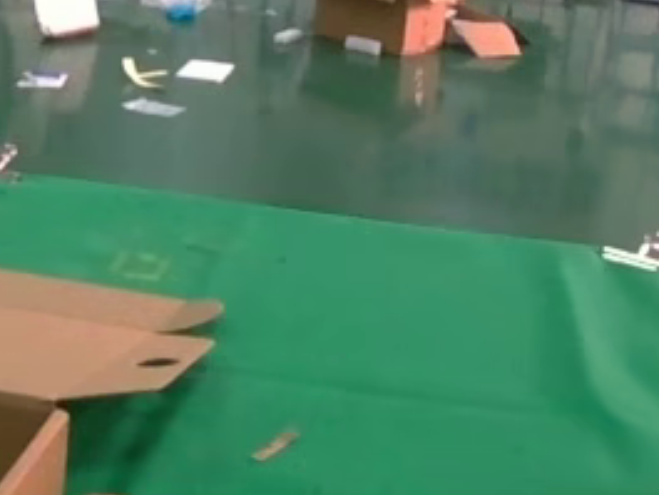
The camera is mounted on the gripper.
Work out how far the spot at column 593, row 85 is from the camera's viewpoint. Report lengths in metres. Estimated at 4.344 m.
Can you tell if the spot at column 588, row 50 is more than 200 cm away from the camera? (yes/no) yes
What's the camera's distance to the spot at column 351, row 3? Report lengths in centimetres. The depth is 448.0 cm.
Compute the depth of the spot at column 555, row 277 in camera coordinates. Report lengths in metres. It's roughly 0.824 m from the lens.
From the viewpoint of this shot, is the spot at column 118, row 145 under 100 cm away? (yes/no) no
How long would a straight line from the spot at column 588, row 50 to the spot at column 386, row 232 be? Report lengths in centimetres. I'd say 435.0 cm.
